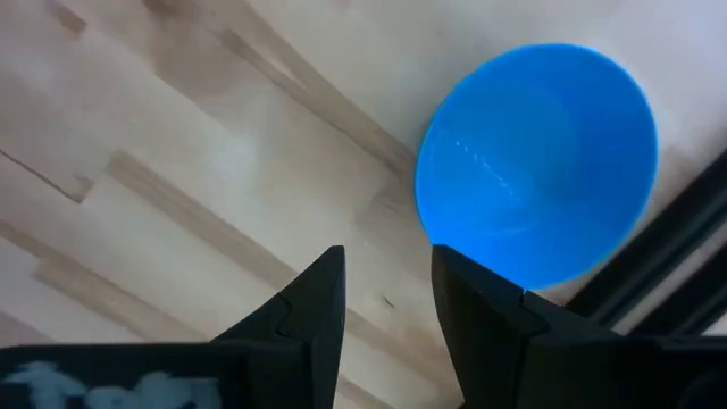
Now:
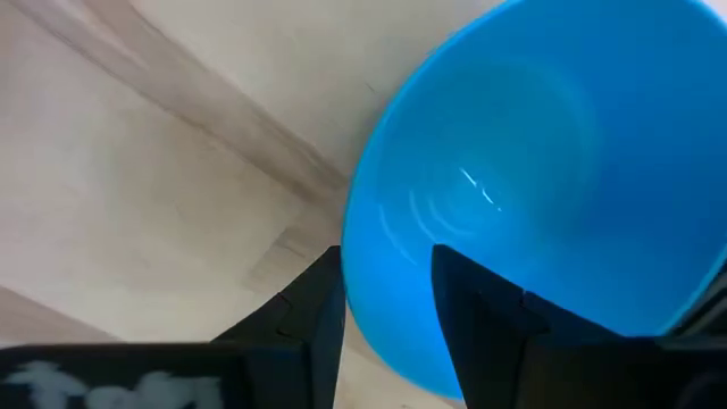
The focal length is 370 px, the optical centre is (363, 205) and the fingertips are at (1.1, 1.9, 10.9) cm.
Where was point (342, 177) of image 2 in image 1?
[412, 156]
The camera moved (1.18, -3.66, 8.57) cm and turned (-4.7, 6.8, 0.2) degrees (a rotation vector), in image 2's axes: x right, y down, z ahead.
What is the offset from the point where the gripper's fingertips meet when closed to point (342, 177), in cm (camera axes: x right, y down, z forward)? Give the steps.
In image 1: (412, 156)
Lens distortion: small
With the camera's turn undone = (412, 156) rotated by (4.7, -6.8, -0.2) degrees = (368, 125)
Parallax in y = 125 - 177 = -52 px
Pixels from centre = 125 - 205 = -80 px
Depth = (focal length * move down - pixels from centre * move ahead) / parallax = (370 * (-3.66) - (-80) * 8.57) / (-52) = (-1354.2 - (-685.6)) / (-52) = -668.6 / (-52) = 12.9 cm
Right of the camera = (x - centre x) * depth / focal length = (342 - 363) * 12.9 / 370 = -0.7 cm
Down from the camera = (y - centre y) * depth / focal length = (177 - 205) * 12.9 / 370 = -1.0 cm
From the fingertips = (right, down, depth) - fingertips = (-0.7, -1.0, 12.9) - (1.1, 1.9, 10.9) = (-1.8, -2.9, 2.0) cm
Would closing now pinch that exact spot? no
